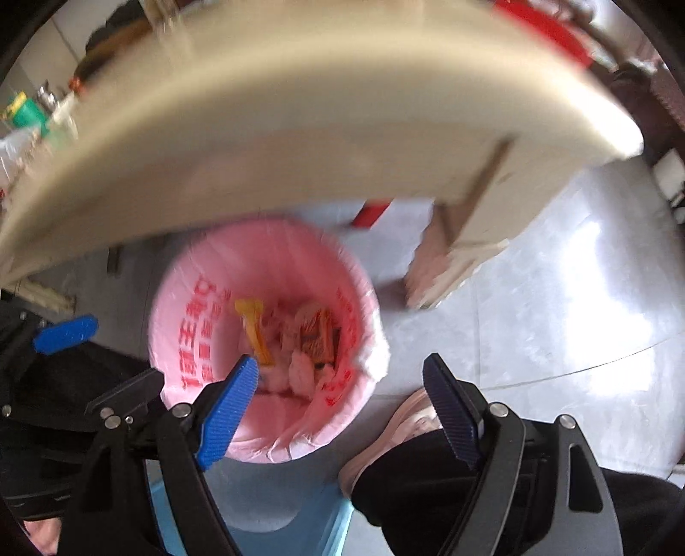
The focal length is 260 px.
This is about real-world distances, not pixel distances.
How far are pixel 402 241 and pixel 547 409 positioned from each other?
50.8 cm

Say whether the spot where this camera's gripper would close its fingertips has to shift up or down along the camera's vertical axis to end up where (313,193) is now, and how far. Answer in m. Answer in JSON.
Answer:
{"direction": "up", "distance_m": 0.096}

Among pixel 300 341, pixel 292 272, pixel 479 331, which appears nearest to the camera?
pixel 292 272

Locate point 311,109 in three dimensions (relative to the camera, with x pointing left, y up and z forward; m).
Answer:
(0.011, 0.068, 0.082)

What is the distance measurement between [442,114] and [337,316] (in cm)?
35.9

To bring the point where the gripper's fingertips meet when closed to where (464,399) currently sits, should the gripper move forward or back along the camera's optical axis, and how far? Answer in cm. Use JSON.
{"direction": "back", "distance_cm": 5.7}

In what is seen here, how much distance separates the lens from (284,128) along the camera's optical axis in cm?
9.2

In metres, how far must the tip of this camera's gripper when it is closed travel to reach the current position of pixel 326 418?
0.12

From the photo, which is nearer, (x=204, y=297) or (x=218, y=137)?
(x=218, y=137)

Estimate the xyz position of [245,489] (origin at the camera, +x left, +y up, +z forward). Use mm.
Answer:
(199, -427, 413)

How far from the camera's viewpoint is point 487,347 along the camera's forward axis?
0.46 m

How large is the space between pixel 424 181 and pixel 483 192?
0.04m

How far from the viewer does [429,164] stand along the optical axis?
0.13m

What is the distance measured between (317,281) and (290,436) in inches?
8.48

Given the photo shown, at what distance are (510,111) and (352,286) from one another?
20.0 cm

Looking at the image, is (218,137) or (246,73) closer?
(246,73)

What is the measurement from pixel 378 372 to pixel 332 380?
0.495 feet

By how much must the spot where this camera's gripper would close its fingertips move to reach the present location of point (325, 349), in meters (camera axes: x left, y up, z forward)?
(0.023, -0.060, 0.282)

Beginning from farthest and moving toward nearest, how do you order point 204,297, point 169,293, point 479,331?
1. point 479,331
2. point 204,297
3. point 169,293

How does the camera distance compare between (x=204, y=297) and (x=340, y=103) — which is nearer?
(x=340, y=103)

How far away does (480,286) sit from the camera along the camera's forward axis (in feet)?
1.62

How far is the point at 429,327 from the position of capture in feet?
1.57

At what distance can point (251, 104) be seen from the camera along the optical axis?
77 mm

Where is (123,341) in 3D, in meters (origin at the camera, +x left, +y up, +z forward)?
(0.602, -0.145, 0.538)

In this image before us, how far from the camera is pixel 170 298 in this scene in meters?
0.27

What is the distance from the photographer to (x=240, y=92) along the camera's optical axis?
0.07 m

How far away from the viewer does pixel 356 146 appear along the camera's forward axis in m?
0.11
